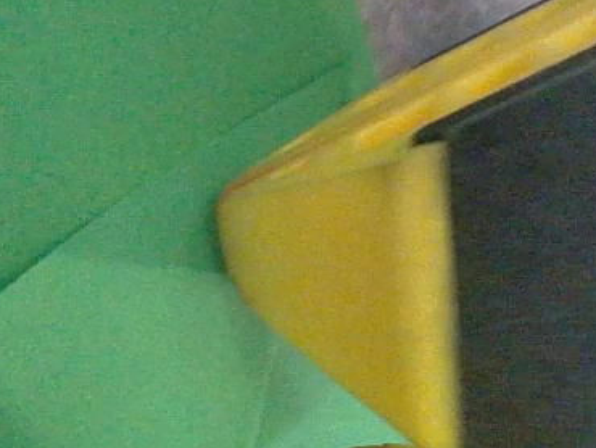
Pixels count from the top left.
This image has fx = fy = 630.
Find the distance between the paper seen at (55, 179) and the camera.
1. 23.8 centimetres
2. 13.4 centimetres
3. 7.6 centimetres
3.
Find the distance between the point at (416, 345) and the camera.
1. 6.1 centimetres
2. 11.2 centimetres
1.
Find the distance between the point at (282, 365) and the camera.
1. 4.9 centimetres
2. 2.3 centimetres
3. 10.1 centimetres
3.
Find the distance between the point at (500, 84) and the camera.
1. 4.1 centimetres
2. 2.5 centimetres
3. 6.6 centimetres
3.
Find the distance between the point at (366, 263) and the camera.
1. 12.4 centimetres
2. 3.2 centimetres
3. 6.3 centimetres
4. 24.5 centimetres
3.
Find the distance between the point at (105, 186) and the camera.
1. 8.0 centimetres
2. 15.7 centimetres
1.
